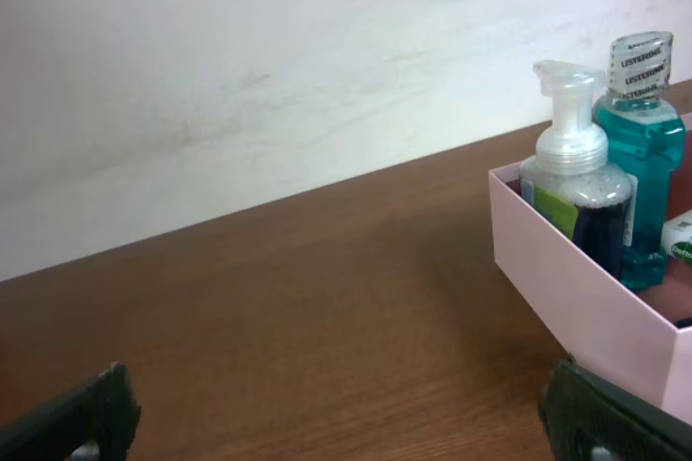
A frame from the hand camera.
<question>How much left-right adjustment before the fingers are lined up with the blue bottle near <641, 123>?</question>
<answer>right: 181 millimeters</answer>
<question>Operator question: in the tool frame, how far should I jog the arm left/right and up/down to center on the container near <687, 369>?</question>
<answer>right: 153 millimeters and down: 62 millimeters</answer>
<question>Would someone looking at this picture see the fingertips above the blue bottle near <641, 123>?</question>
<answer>no</answer>
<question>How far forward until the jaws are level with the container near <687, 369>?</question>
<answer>70 millimeters</answer>
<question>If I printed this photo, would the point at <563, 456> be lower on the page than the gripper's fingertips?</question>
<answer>yes</answer>
